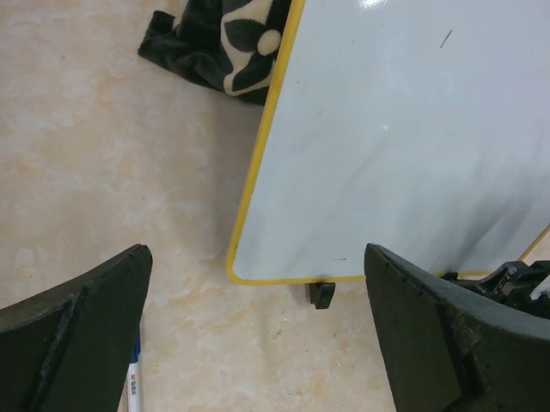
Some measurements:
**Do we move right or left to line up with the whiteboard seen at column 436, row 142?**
Right.

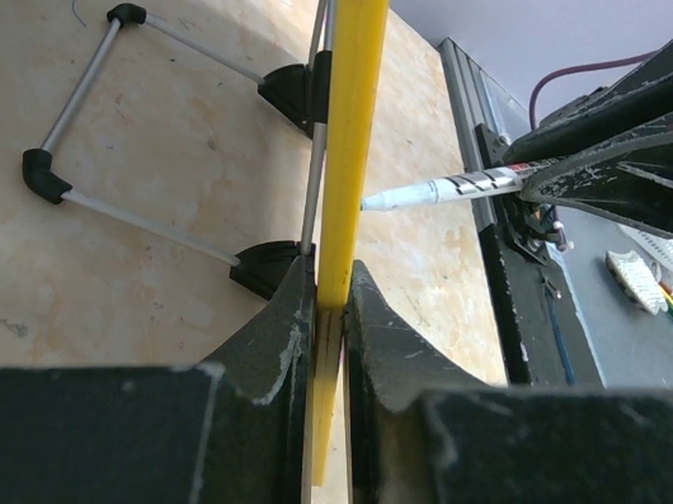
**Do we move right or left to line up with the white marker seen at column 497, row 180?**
Right.

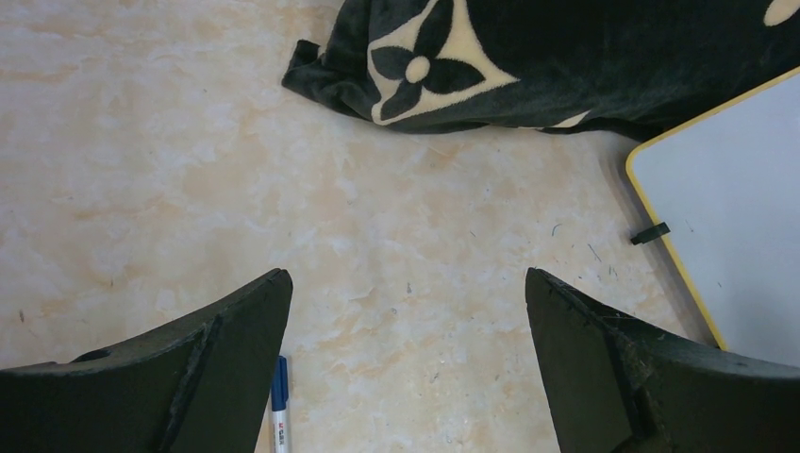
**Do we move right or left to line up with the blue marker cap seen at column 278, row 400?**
Left.

